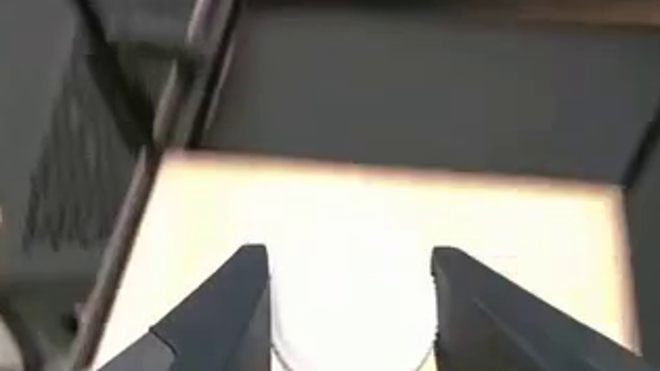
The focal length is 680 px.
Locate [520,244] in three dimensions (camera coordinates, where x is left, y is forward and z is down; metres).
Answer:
(-0.075, 0.275, 0.023)

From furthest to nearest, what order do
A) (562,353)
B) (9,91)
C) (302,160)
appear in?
(9,91), (302,160), (562,353)

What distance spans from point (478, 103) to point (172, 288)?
19.6 cm

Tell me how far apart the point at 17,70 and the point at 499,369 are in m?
1.728

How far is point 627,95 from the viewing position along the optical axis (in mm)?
371

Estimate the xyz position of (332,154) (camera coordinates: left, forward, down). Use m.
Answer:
(0.000, 0.359, -0.017)

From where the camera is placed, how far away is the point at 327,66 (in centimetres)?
39.5

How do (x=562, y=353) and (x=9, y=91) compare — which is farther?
(x=9, y=91)

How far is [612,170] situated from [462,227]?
10.9 cm

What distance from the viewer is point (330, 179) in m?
0.300

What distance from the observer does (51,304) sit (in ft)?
2.282

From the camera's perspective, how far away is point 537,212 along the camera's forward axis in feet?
0.928

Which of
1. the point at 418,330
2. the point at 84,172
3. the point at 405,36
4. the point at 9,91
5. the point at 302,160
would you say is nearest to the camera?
the point at 418,330

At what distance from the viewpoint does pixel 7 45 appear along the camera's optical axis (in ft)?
5.392

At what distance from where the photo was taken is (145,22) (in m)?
0.382

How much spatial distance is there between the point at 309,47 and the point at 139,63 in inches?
3.93

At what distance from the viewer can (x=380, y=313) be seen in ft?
0.328

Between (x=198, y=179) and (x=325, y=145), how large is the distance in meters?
0.084

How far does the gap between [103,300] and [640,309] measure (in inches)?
9.13

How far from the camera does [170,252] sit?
0.281m

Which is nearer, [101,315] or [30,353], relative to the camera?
[101,315]

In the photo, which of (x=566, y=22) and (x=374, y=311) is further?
(x=566, y=22)

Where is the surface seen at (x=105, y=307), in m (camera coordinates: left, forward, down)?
(0.096, 0.285, 0.052)
